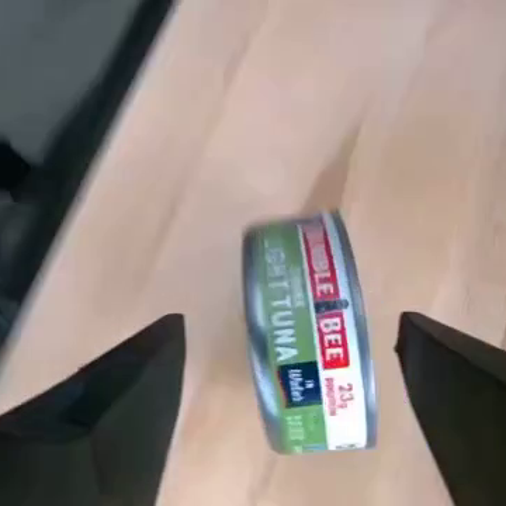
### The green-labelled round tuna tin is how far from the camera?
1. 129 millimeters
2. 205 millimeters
1

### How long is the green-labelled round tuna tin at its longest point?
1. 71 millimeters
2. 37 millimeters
1

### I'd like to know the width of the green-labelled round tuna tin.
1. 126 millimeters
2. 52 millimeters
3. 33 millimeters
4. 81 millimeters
3

